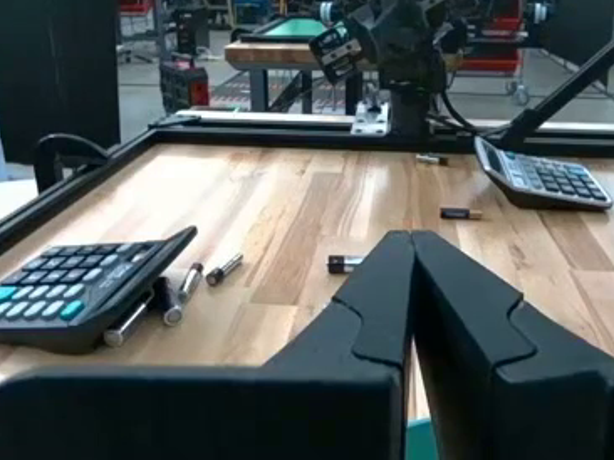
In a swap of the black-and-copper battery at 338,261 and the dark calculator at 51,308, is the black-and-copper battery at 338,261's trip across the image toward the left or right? left
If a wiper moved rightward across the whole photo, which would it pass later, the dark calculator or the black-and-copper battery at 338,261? the black-and-copper battery
